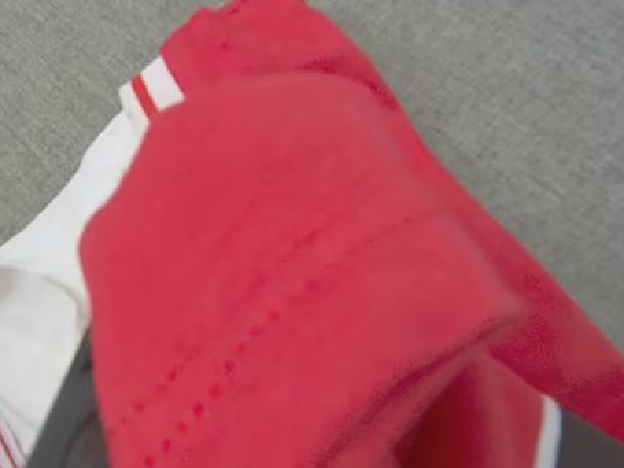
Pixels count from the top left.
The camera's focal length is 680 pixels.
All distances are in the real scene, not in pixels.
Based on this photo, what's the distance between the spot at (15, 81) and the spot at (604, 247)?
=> 18.9 centimetres
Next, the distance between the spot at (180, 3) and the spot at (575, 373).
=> 16.1 centimetres
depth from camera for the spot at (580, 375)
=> 16.2 centimetres
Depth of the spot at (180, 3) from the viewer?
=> 22.2 centimetres
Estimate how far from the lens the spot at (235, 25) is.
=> 17.9 centimetres
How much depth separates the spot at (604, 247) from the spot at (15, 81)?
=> 4.2 centimetres
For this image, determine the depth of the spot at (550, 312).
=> 16.6 centimetres
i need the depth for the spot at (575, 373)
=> 16.2 centimetres
